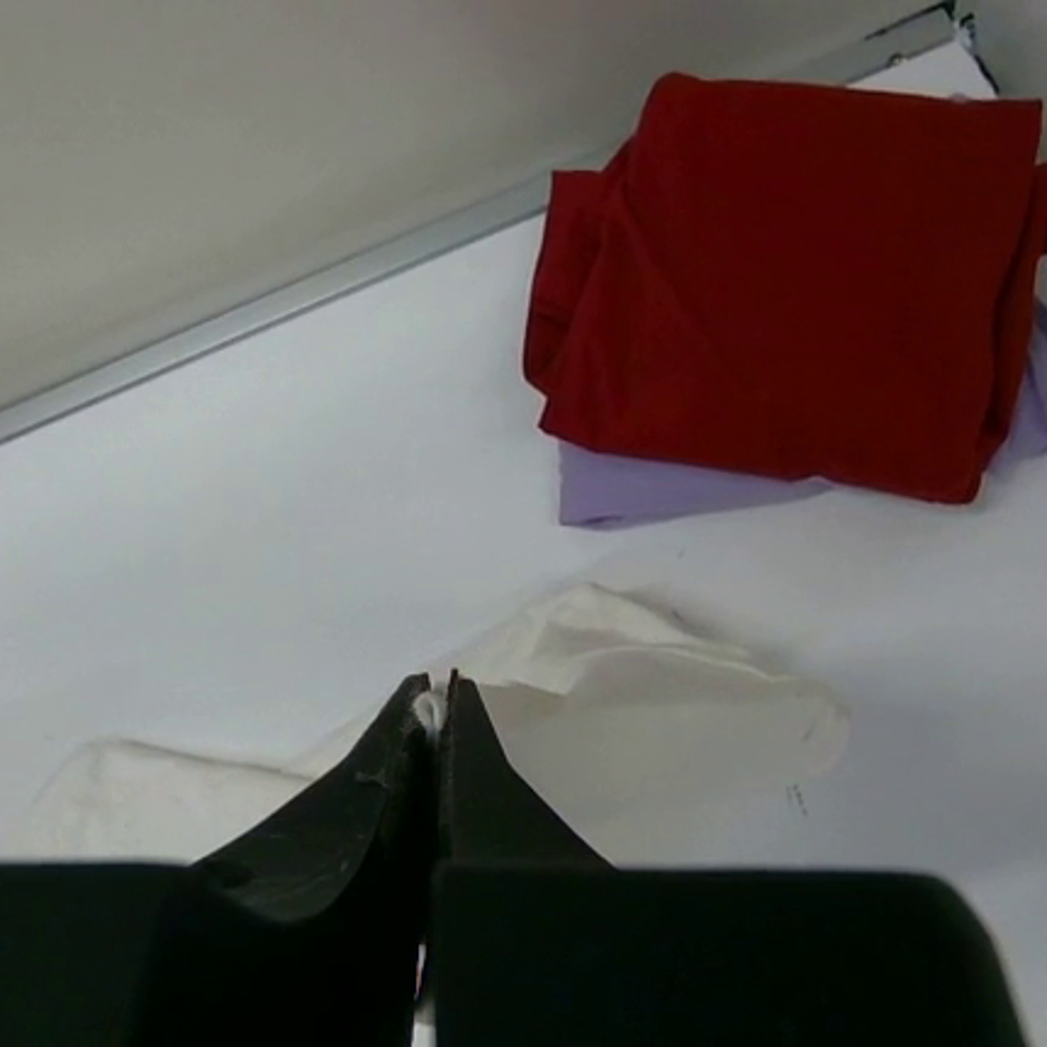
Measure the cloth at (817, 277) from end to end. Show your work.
True size ≈ 23.3 cm
Edges: (544, 238), (1031, 308)
Size in the image = sqrt((1031 - 544)^2 + (308 - 238)^2) = 492 px
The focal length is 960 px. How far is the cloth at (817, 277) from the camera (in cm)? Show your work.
Depth = focal length * true size / size in the image = 960 * 23.3 / 492 = 45.5 cm
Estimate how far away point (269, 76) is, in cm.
48.2
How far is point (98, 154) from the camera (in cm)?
49.8
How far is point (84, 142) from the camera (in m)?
0.489
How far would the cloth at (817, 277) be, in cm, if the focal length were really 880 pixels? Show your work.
Depth = focal length * true size / size in the image = 880 * 23.3 / 492 = 41.7 cm
